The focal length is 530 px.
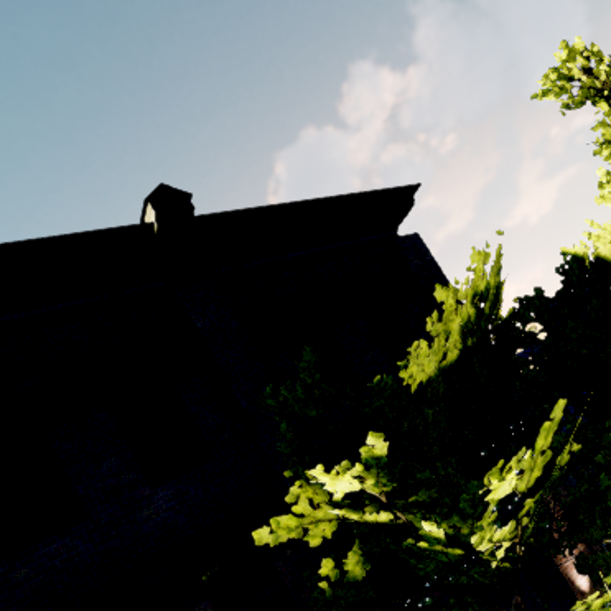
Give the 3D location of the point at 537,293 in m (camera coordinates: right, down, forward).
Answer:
(3.90, -0.17, 8.45)

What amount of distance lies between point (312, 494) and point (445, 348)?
1.95 meters

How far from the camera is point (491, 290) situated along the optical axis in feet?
19.1

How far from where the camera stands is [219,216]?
9.74 metres

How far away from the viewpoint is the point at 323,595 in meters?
6.44

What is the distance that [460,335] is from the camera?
5.38 metres

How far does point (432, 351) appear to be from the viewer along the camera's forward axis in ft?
16.3

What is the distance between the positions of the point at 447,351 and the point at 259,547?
14.1 feet

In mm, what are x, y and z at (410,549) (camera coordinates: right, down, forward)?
(957, 2232, 4432)

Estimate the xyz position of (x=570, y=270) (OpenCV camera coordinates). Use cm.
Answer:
(432, -54, 817)

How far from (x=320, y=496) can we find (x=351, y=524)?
2.36m

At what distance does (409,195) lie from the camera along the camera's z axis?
40.9 feet

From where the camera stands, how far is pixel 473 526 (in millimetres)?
4276

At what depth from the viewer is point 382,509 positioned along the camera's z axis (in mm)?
4681

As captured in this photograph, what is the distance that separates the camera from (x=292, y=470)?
15.2 feet
